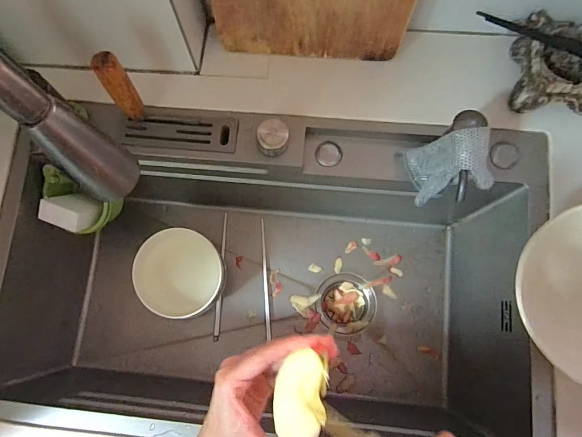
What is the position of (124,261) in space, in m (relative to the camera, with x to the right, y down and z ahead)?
(-0.319, 0.085, 0.656)

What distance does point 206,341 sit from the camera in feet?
2.061

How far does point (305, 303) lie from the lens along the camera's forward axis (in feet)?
2.150

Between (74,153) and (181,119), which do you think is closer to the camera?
(74,153)

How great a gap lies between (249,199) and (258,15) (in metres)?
0.306

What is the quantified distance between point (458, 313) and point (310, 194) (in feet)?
1.105

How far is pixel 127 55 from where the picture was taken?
49.5cm

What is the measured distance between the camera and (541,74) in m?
0.479

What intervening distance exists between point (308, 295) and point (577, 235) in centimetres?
39.7

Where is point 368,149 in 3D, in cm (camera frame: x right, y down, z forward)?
(11.2, -9.7, 54.1)

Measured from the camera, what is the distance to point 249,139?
51.9cm

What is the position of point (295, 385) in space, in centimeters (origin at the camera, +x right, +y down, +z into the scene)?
(0.3, 12.0, 24.4)

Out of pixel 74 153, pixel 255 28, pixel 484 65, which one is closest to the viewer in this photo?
pixel 74 153

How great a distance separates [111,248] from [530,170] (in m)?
0.694

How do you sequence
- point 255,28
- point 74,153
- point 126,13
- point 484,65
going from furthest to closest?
1. point 484,65
2. point 255,28
3. point 126,13
4. point 74,153

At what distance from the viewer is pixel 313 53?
537 mm

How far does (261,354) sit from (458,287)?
0.488m

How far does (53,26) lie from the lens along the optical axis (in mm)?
453

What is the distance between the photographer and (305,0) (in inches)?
18.26

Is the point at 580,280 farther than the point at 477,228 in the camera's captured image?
No

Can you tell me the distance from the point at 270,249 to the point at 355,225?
6.61 inches

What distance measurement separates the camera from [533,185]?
1.629 ft

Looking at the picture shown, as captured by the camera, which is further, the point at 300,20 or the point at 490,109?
the point at 490,109
